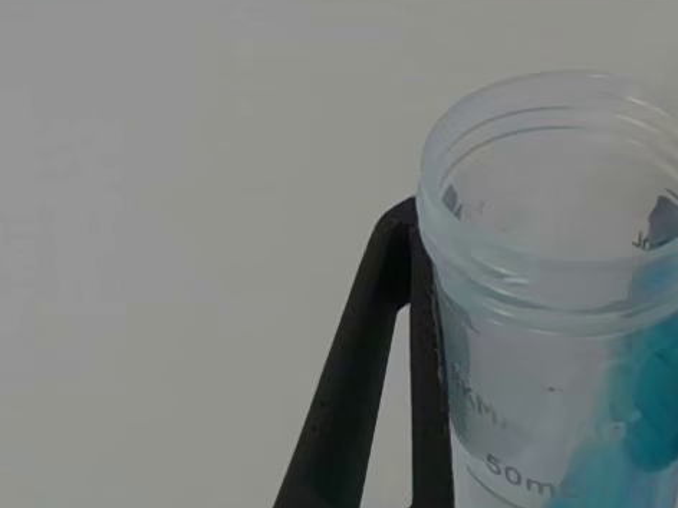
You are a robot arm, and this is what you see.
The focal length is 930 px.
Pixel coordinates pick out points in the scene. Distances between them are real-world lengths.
How far is the point at (581, 303) from the point at (86, 353)? Answer in a sentence.

Measured point to point, the point at (581, 303) and the point at (86, 353) are 26.3 centimetres apart.

At what distance from the camera does the point at (596, 293) appear? Answer in a sentence.

The distance from the camera to the point at (596, 293) comes out to 9.5 centimetres.

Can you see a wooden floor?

No.

